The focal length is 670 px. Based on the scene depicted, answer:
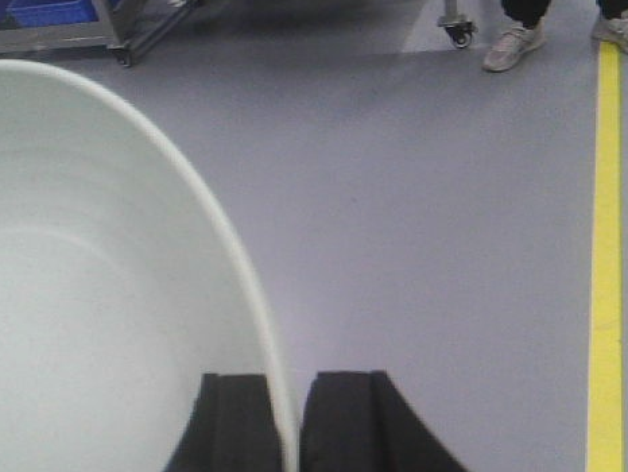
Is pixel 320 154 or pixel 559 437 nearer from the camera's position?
pixel 559 437

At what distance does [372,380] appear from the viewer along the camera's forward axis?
4.52 inches

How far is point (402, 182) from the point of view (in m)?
1.82

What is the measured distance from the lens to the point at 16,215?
0.580ft

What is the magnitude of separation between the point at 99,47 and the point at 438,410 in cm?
259.4

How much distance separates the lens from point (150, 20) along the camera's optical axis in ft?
10.35

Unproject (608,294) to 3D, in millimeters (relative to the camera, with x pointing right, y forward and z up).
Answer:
(594, 1374, -119)

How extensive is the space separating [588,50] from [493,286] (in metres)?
1.10

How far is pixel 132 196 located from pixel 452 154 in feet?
5.85

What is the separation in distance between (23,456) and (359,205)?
162.4 cm

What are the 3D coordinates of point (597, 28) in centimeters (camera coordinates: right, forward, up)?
(90.8, 218.3, 66.5)

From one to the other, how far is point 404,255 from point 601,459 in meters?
0.63

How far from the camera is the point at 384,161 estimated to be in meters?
1.91

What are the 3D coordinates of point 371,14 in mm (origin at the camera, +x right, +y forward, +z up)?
(233, 2769, 918)

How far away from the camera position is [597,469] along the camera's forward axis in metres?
1.10

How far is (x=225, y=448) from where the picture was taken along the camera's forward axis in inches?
3.66

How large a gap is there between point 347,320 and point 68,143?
1.32 metres

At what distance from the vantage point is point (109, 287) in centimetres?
16.8

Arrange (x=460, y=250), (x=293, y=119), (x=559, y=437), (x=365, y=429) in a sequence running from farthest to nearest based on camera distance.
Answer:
(x=293, y=119)
(x=460, y=250)
(x=559, y=437)
(x=365, y=429)

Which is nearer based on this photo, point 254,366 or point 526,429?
point 254,366

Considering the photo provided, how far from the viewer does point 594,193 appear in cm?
162.5

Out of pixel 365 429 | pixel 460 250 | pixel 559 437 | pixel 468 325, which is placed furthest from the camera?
pixel 460 250

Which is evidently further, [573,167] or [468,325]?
[573,167]
